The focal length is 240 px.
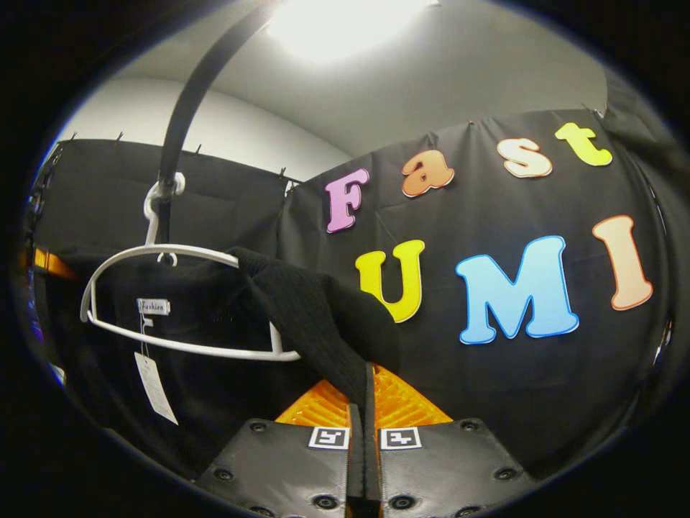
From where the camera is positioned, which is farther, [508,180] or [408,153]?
[408,153]

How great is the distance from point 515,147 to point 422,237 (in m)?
0.546

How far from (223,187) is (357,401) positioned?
1357 millimetres

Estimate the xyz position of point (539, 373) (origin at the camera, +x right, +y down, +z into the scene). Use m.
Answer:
(0.484, 0.330, 0.350)

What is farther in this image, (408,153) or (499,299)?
(408,153)

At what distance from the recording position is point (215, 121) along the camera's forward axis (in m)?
1.520

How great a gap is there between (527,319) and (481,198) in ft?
1.466

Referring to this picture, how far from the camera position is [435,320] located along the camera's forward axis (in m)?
0.623

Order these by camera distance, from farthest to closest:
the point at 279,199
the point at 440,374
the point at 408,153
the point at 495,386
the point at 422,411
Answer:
the point at 279,199, the point at 408,153, the point at 440,374, the point at 495,386, the point at 422,411

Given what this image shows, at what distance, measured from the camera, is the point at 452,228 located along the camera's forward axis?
2.216 ft

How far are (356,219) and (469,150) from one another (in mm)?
581

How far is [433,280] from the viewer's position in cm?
67.0

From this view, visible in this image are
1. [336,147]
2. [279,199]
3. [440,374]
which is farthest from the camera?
[336,147]

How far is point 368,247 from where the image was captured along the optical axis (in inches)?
35.00

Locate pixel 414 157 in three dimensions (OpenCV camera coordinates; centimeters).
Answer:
(29.0, -50.2, 87.3)

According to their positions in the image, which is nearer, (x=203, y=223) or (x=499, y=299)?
(x=499, y=299)

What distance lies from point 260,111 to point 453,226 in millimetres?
2401

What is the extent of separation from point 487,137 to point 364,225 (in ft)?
2.203

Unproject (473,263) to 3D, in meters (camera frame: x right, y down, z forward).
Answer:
(0.371, 0.014, 0.593)

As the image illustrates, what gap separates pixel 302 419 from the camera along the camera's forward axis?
0.243ft

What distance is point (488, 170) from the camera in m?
0.629

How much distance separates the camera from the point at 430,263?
69.5cm

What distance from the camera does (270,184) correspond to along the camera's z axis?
1.315 metres
